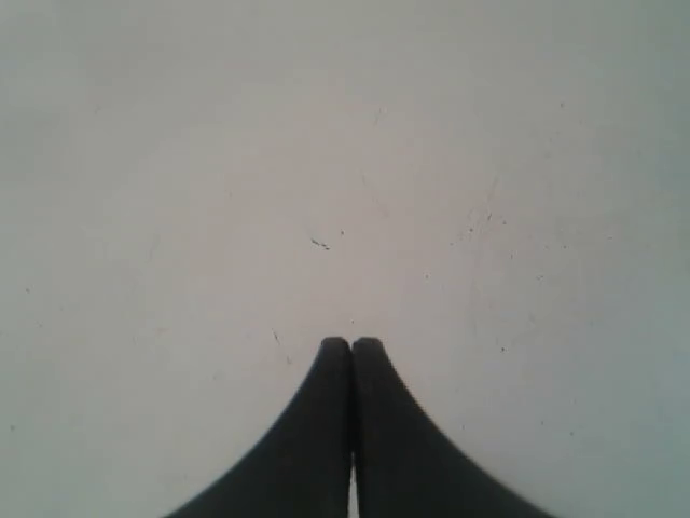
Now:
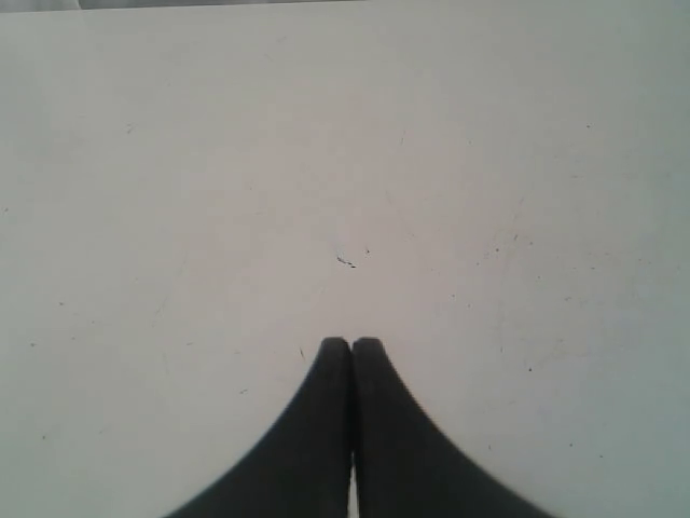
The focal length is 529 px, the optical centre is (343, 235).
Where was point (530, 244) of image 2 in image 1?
[504, 224]
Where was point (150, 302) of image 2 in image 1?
[118, 290]
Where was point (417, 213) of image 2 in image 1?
[391, 194]
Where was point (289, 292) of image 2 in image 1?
[262, 277]
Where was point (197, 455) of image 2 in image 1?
[171, 445]
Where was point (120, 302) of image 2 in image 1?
[87, 291]
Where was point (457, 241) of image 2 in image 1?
[431, 222]
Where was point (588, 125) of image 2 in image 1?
[560, 104]
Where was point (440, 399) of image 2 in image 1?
[415, 381]
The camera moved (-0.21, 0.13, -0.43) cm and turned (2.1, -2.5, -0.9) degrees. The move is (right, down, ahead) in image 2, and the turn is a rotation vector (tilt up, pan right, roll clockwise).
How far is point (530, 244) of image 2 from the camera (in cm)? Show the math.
Match in image 1: (504, 224)
Lens distortion: small
Corrected for the turn = (504, 224) rotated by (-2.1, 2.5, 0.9) degrees = (530, 246)
Shift in y = 246 - 244 = 2 px, too small to triangulate
Depth: about 32.1 cm
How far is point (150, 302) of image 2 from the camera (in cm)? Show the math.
Match in image 1: (118, 290)
Lens distortion: small
Corrected for the turn = (118, 290) rotated by (-2.1, 2.5, 0.9) degrees = (143, 305)
Shift in x = 143 - 150 = -7 px, too small to triangulate
Depth: about 30.4 cm
